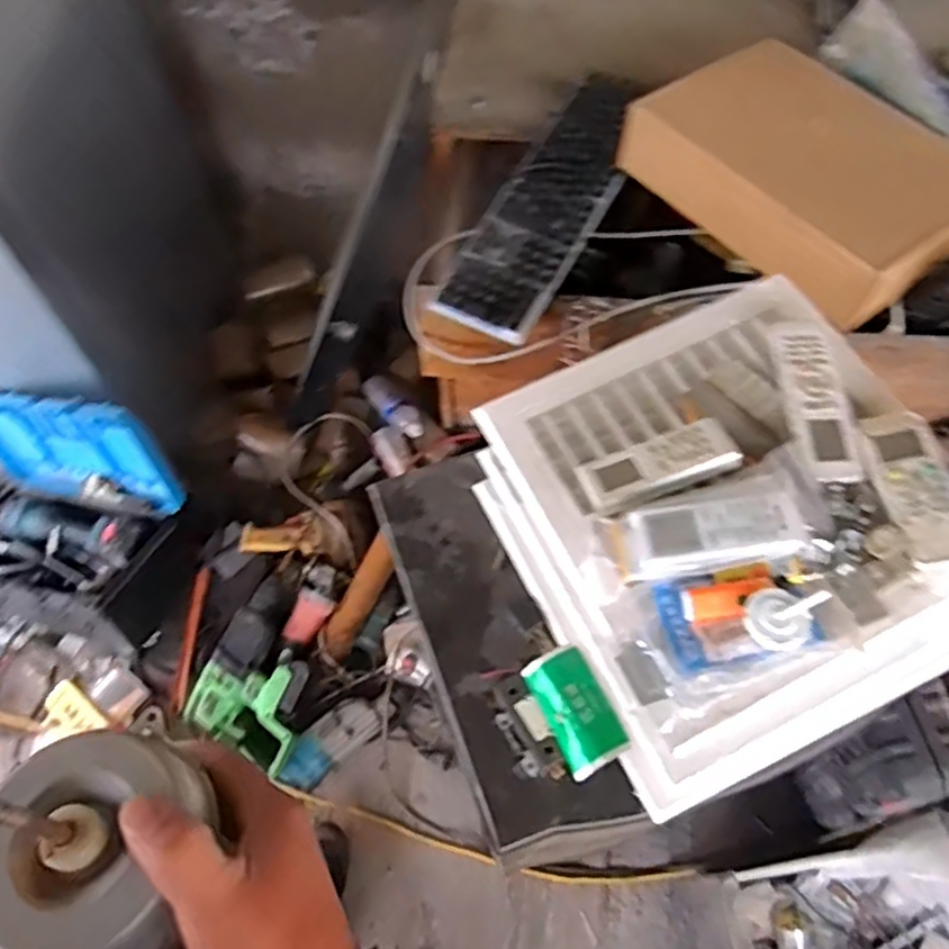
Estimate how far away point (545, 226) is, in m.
0.93
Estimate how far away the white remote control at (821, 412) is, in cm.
63.3
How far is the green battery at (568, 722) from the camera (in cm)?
54.2
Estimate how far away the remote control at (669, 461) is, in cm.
60.2
